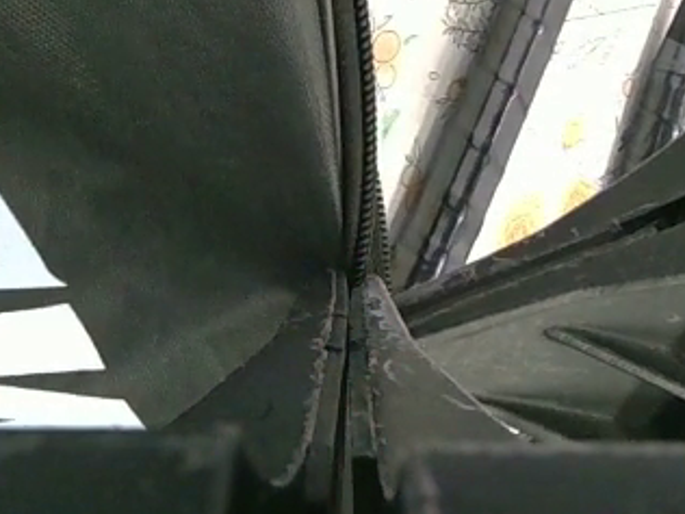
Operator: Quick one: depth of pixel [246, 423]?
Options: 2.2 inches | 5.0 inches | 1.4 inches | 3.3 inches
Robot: 3.3 inches
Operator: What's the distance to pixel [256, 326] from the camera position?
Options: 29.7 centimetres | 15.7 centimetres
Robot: 15.7 centimetres
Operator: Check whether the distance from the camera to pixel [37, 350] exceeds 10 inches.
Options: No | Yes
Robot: No
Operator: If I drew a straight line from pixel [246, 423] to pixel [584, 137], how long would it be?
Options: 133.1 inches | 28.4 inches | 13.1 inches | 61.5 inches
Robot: 13.1 inches
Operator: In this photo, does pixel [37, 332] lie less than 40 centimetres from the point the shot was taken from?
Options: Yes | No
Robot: Yes
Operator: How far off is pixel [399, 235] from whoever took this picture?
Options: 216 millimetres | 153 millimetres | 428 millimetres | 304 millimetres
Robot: 304 millimetres
